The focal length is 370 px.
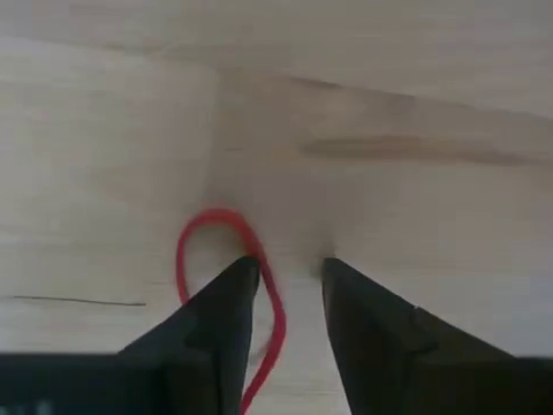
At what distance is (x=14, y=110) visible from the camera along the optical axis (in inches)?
3.09

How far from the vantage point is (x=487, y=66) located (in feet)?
0.30

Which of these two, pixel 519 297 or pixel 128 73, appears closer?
pixel 128 73

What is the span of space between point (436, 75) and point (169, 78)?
2.44 inches

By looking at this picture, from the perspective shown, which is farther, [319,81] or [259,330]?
[259,330]

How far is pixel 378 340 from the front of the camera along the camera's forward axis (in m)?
0.07

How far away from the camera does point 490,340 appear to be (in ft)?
0.41

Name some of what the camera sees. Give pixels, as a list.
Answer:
- single red rubber band (219, 259)

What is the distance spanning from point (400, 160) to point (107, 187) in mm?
73

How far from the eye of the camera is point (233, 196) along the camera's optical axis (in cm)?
9.4

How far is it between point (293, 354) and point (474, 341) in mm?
66

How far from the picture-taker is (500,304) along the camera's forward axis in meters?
0.12

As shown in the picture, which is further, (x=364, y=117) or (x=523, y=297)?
(x=523, y=297)

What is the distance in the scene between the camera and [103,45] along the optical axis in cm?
7.7

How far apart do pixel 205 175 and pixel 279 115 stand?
0.02 m

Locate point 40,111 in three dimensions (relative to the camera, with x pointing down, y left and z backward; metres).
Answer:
(-0.021, 0.053, -0.079)

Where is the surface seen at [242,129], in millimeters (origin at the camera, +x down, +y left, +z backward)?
(-18, 8, -88)

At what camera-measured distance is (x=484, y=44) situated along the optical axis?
0.293ft
